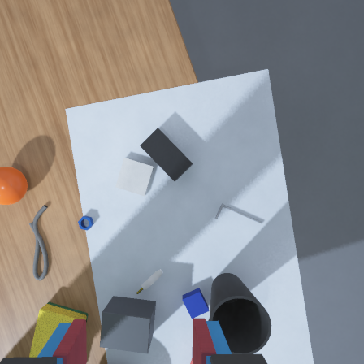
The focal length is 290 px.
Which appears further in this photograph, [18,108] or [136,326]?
[18,108]

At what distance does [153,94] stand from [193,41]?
28.08 inches

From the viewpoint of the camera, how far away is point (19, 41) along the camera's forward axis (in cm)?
43.6

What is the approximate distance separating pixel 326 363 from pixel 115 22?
1.213m

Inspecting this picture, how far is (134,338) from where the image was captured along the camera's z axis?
37.0 centimetres

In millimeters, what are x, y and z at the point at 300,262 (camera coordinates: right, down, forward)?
(414, 284, 1016)

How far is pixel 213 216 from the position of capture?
423mm

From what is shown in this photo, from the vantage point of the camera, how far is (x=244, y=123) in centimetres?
42.2

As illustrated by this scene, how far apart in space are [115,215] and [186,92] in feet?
0.698

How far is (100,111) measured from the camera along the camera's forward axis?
1.411 feet

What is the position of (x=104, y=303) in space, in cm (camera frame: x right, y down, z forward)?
(-12.0, 18.9, 42.8)

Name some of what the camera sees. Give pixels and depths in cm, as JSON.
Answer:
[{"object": "nut", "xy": [82, 226], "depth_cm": 42.3}, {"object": "tile", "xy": [134, 176], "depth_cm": 41.9}, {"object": "block", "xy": [128, 324], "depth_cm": 37.0}, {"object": "plug", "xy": [150, 281], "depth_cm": 41.5}, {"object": "hex key", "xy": [237, 212], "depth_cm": 41.9}, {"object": "cup", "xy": [239, 315], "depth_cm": 38.0}]

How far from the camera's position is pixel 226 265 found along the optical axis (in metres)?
0.422

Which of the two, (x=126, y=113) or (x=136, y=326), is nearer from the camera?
(x=136, y=326)

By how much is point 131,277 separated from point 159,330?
9.2 cm

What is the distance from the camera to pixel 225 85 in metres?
0.424

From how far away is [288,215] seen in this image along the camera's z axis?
419 mm
